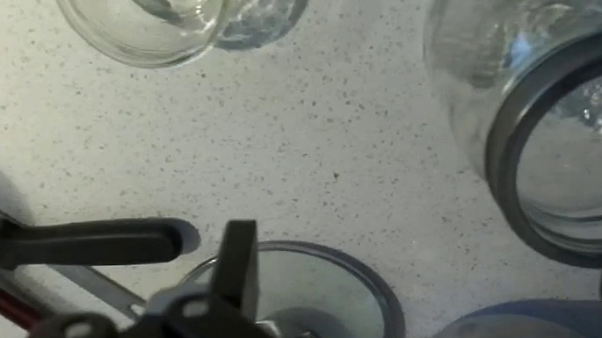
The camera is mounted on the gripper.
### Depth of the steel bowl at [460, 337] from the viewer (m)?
Maybe 0.464 metres.

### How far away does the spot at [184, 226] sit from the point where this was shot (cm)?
44.2 centimetres, roughly.

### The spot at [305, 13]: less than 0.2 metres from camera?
No.

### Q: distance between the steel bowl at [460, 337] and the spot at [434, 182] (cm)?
Roughly 12.5 centimetres.

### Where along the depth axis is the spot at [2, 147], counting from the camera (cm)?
I'd say 41.5 centimetres.

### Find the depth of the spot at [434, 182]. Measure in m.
Roughly 0.420 metres from the viewpoint.

